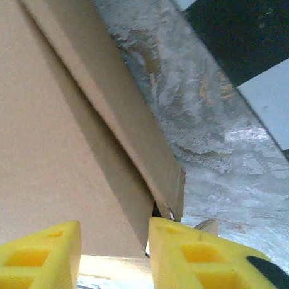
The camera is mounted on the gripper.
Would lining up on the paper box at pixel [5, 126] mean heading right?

no

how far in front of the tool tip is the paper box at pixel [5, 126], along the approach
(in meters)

0.070m

